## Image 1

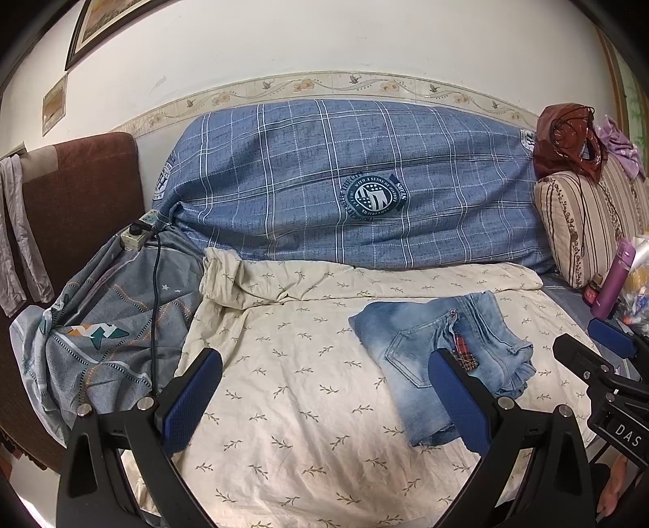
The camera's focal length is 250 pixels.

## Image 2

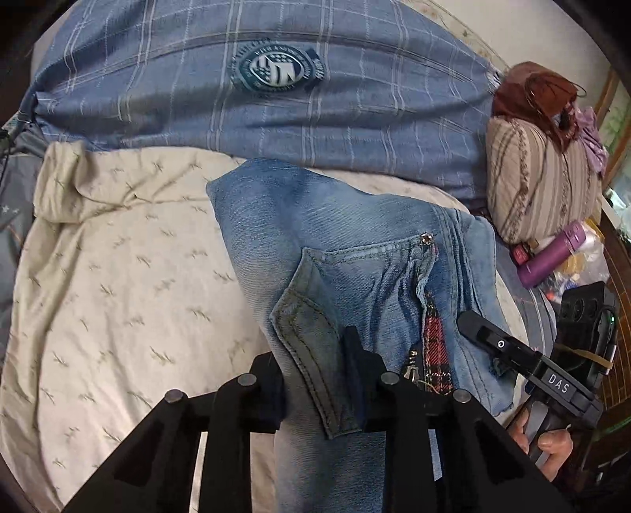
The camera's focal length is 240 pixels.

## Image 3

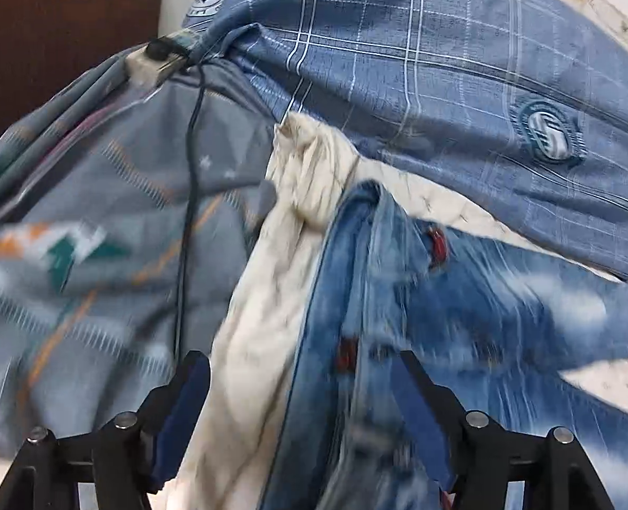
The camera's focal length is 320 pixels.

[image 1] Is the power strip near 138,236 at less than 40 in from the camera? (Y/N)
Y.

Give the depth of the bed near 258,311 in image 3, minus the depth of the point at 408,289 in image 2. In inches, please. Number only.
4.8

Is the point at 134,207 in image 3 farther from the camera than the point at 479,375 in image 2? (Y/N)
Y.

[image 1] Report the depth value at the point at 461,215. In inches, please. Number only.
21.2

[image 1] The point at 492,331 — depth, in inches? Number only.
12.2

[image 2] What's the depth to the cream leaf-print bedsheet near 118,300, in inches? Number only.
7.5

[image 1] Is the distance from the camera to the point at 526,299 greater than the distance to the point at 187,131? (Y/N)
N.

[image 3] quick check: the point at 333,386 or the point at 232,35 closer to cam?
point at 333,386

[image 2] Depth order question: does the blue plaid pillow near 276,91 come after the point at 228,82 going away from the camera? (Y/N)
Y.

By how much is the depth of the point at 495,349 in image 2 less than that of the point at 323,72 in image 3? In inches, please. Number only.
9.4

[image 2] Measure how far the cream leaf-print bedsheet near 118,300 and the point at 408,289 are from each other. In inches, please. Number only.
10.6

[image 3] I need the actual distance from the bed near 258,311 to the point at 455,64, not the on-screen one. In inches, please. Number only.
16.8

